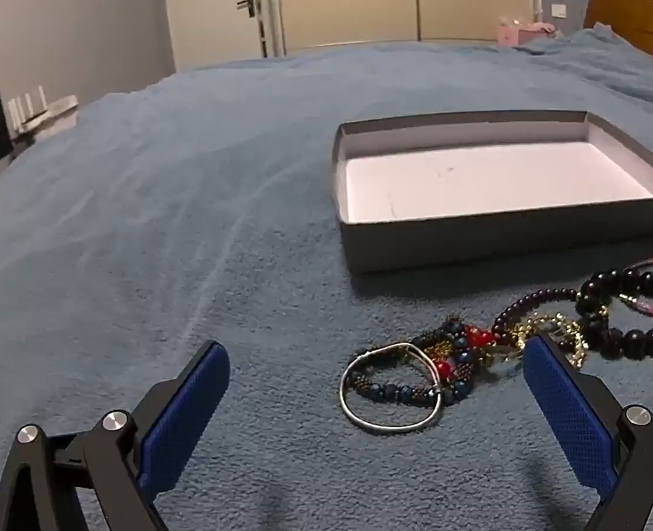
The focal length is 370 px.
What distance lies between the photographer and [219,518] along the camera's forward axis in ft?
0.395

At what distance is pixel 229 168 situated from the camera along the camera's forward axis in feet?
1.217

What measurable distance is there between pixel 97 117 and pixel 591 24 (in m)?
2.097

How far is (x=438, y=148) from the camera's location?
1.144ft

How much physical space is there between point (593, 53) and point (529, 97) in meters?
0.708

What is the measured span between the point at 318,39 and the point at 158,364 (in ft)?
7.950

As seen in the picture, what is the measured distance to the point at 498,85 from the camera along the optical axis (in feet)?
1.873

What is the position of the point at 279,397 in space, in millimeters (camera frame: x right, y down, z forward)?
(-24, 63, 167)

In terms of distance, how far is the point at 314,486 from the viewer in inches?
5.10

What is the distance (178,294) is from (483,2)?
2.590 metres

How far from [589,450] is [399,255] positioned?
0.159 metres

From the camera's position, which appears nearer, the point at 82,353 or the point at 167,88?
the point at 82,353

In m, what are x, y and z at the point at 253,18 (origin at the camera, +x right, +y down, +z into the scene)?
(-0.664, -1.966, 2.432)

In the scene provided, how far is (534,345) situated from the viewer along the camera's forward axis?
9.9 centimetres

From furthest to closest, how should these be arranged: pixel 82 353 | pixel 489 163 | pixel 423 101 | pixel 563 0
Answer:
1. pixel 563 0
2. pixel 423 101
3. pixel 489 163
4. pixel 82 353

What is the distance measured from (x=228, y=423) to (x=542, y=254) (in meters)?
0.214

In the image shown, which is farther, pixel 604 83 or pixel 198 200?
pixel 604 83

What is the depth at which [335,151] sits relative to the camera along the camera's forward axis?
0.301 m

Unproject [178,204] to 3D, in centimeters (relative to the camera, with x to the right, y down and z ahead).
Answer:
(-14.1, -5.5, 32.0)

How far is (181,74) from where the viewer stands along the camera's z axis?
129.4 centimetres

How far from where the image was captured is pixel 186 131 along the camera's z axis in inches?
20.77

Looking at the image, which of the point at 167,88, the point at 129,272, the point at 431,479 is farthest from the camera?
the point at 167,88

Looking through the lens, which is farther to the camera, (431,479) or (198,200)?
(198,200)
